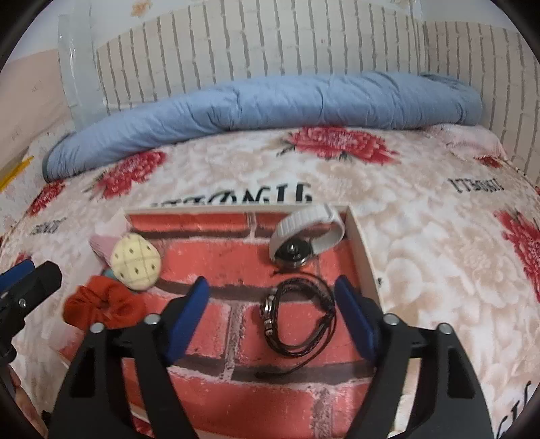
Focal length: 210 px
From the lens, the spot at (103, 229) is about 22.8 centimeters away.
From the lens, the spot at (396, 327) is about 6.4 centimeters away.
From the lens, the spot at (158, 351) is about 5.5 centimeters away.
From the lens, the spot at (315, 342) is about 14.6 centimeters away.
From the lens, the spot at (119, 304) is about 14.2 centimeters away.
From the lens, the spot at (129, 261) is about 17.4 centimeters away.
